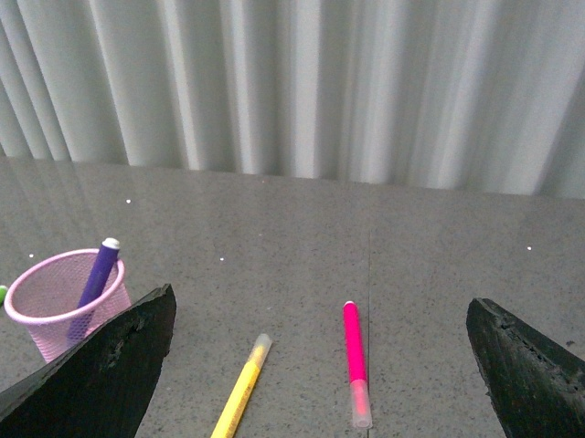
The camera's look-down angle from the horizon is 31 degrees.
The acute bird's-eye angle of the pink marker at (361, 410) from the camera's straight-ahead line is 3 degrees.
